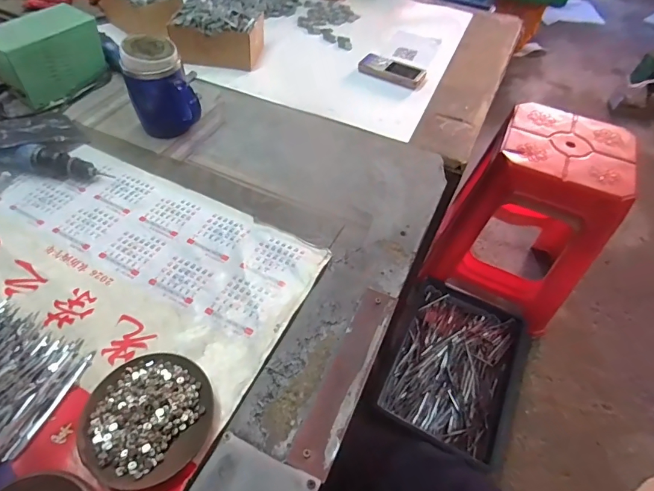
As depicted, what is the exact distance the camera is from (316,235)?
52.8 centimetres

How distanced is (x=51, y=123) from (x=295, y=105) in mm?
406

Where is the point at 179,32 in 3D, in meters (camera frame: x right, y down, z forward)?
(-0.281, -0.405, 0.742)

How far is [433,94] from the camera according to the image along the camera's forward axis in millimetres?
781

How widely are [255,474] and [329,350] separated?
135 millimetres

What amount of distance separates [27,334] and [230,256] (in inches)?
8.97

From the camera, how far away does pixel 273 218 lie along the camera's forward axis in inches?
21.39

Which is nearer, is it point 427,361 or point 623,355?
point 427,361

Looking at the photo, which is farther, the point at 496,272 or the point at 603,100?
the point at 603,100

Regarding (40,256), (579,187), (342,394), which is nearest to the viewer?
(342,394)

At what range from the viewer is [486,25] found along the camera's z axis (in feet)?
3.255

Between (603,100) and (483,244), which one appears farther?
(603,100)

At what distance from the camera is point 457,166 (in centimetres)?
65.7

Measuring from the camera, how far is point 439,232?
3.820ft

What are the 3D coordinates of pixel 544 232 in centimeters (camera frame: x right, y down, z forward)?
(71.9, -4.2, 139.3)

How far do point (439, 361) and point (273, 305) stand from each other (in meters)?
0.773

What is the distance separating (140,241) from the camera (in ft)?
1.648

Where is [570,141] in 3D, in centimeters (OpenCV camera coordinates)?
(57.4, -24.7, 99.6)

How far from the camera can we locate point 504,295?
44.53 inches

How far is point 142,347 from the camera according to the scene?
0.411m

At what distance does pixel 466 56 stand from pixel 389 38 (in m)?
0.173

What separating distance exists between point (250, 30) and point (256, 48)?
38mm

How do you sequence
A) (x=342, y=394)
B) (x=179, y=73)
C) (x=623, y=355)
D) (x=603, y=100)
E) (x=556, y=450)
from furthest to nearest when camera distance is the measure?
(x=603, y=100), (x=623, y=355), (x=556, y=450), (x=179, y=73), (x=342, y=394)
